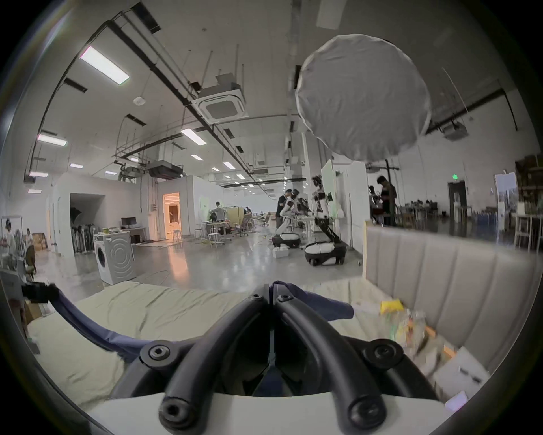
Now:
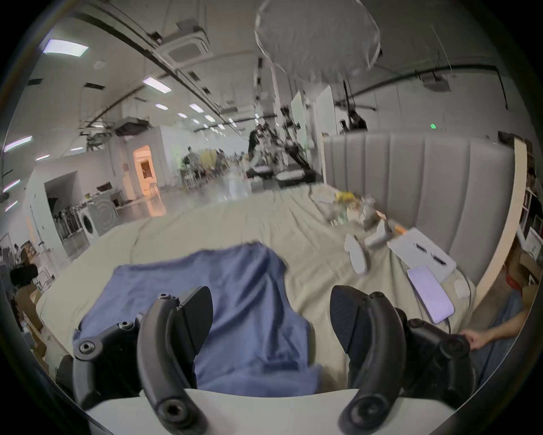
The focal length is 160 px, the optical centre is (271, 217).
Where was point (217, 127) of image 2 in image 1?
[247, 185]
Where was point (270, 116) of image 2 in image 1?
[298, 179]
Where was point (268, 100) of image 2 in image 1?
[298, 163]
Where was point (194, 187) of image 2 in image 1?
[217, 244]
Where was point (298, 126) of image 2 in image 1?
[329, 196]
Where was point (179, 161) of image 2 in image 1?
[206, 214]
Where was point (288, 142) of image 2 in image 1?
[319, 214]
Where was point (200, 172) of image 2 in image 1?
[225, 228]
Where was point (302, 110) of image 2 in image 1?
[332, 177]
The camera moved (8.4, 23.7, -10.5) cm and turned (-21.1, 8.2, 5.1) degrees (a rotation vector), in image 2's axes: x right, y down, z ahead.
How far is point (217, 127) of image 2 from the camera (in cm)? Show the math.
Same point in image 1: (247, 185)
Lens distortion: too large to triangulate
Estimated depth ≈ 642.8 cm
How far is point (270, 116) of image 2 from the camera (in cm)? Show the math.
Same point in image 1: (298, 179)
Lens distortion: too large to triangulate
Estimated depth ≈ 661.4 cm
